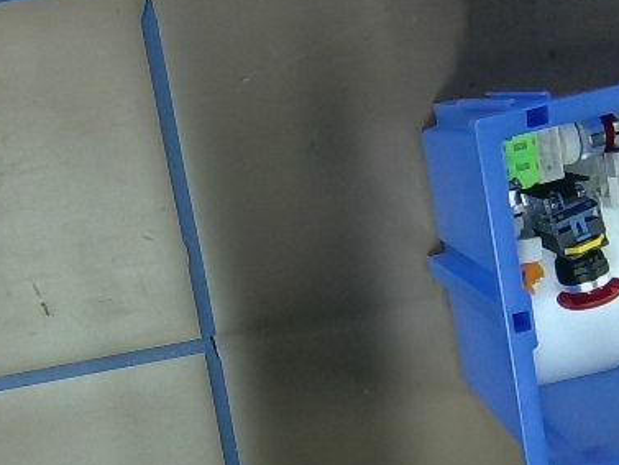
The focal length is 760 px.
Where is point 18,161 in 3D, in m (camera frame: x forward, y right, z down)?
(0.466, -0.181, -0.044)

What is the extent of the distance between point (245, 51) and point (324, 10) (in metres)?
0.054

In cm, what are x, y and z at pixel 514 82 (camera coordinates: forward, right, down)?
(49.6, 12.8, -9.3)

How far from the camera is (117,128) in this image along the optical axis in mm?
470

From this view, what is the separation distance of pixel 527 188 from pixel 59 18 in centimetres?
29.9

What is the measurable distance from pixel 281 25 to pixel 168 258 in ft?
0.531

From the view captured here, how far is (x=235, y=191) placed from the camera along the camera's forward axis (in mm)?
486

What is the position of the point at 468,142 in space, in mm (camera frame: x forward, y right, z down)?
(407, 82, -47)

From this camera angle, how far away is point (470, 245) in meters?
0.450

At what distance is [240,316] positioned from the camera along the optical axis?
0.502 metres

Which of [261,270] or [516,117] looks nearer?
[516,117]

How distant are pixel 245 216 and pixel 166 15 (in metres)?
0.131

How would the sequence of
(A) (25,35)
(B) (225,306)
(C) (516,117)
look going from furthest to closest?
(B) (225,306)
(A) (25,35)
(C) (516,117)

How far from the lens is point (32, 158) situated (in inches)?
18.36

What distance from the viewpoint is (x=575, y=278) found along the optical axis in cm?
49.4

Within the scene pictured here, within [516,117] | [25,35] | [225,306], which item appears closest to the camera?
[516,117]

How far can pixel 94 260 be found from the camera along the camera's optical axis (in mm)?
483

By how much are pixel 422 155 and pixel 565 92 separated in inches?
3.83

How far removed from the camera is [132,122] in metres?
0.470

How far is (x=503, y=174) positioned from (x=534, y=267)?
5.85 inches

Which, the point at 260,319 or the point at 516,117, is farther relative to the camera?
the point at 260,319

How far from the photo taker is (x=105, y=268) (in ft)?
1.590
